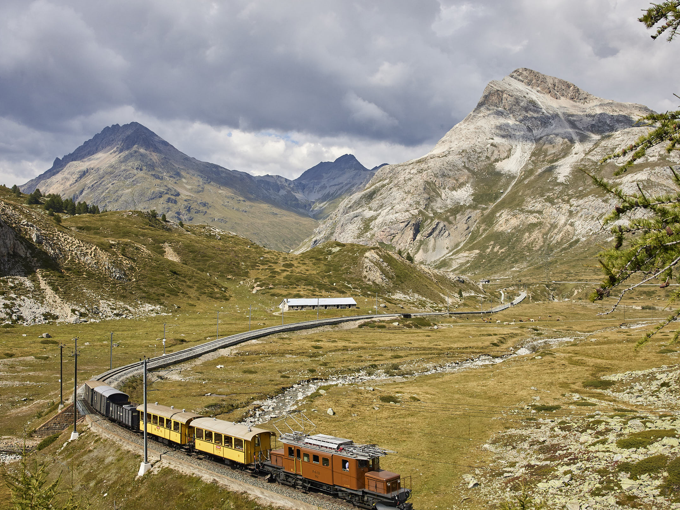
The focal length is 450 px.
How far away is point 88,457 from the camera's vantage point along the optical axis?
145 ft

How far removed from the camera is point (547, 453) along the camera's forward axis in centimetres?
3945

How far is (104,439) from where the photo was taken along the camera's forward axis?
46167 millimetres

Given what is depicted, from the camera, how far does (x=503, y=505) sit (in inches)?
1080

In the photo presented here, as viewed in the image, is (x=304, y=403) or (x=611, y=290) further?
(x=304, y=403)

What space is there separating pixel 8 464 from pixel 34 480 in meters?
34.8

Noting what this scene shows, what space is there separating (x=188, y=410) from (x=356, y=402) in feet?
74.5

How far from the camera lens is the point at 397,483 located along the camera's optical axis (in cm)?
2951

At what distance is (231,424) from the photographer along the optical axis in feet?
130

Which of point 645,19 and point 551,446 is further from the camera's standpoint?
point 551,446

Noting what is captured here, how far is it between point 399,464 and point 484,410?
21.3 m

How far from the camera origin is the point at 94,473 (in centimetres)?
4142

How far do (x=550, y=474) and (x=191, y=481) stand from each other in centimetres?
2754

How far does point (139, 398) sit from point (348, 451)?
149ft

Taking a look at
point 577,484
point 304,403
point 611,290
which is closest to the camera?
point 611,290

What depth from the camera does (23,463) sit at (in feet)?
63.2

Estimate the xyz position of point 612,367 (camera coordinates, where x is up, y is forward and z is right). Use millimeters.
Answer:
(-18127, 75514, 44218)

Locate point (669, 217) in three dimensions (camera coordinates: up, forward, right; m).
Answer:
(0.70, 8.49, 6.00)

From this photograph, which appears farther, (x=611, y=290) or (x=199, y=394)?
(x=199, y=394)

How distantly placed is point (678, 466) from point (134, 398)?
6165cm

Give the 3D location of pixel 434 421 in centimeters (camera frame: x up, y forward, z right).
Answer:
(-1976, 5463, 1114)

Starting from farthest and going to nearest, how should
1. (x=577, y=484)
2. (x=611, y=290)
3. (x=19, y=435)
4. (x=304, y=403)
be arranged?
(x=304, y=403) → (x=19, y=435) → (x=577, y=484) → (x=611, y=290)

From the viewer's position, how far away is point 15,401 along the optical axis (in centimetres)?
6117
